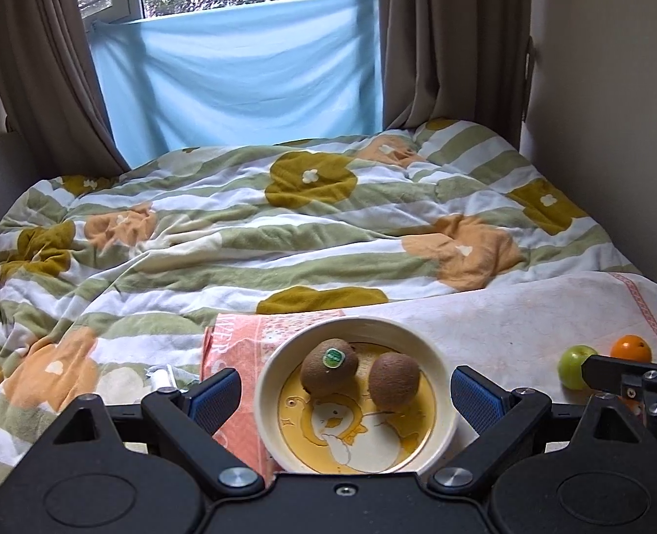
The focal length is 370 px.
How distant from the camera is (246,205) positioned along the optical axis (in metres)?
0.969

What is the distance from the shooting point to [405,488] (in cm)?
5.8

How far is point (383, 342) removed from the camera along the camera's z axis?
0.399m

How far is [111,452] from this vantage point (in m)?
0.061

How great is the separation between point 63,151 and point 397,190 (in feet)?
4.291

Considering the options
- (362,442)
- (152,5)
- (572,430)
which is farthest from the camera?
(152,5)

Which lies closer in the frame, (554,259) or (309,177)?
(554,259)

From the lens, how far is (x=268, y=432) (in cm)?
31.2

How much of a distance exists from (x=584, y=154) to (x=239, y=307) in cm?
121.6

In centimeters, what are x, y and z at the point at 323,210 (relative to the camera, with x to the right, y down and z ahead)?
(-1.4, -14.3, 92.6)

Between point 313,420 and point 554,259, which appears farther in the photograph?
point 554,259

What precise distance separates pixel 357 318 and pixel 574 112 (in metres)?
1.209

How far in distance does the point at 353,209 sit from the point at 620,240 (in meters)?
0.885

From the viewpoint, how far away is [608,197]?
93.3 centimetres

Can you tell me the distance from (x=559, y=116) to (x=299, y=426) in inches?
54.52

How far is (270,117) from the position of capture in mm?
1426

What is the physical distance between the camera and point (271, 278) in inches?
31.23

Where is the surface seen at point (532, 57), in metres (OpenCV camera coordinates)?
(0.808, -0.870, 1.130)

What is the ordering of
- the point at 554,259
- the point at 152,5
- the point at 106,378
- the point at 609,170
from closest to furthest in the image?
1. the point at 106,378
2. the point at 554,259
3. the point at 609,170
4. the point at 152,5

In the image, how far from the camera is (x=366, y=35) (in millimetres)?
1257

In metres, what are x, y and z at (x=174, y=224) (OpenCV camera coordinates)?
(-0.422, -0.121, 0.935)

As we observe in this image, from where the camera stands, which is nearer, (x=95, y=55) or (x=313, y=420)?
(x=313, y=420)

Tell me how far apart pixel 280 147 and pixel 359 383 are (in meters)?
0.919
